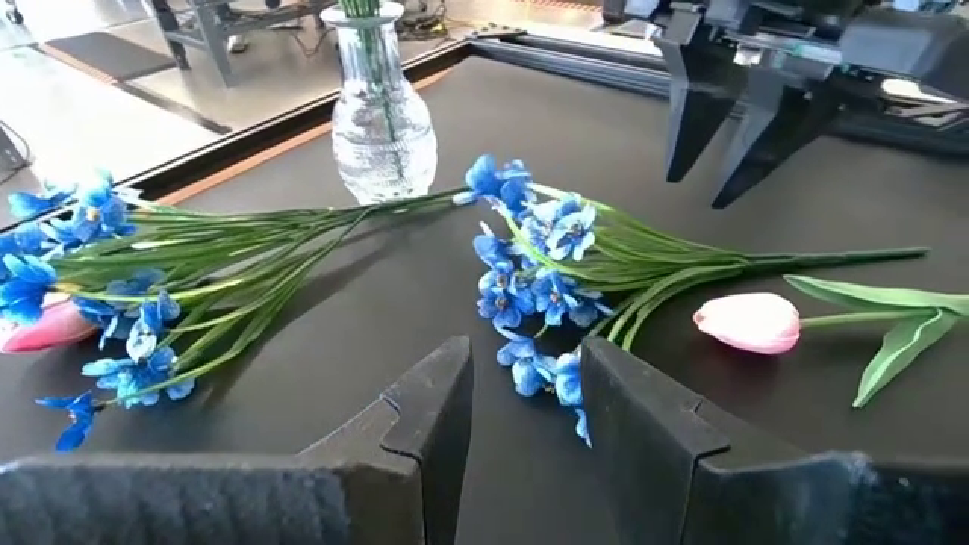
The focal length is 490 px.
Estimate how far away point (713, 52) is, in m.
0.256
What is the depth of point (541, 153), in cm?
43.1
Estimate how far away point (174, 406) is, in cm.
24.4
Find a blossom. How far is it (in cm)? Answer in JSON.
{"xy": [79, 406], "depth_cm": 20.4}
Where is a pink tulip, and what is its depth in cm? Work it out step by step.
Location: (751, 320)
Endpoints: (747, 294), (747, 350)
Size in the image = 350 - 294 = 56 px
True size ~ 2.9 cm
Depth = focal length * true size / size in the image = 490 * 2.9 / 56 = 25.4 cm
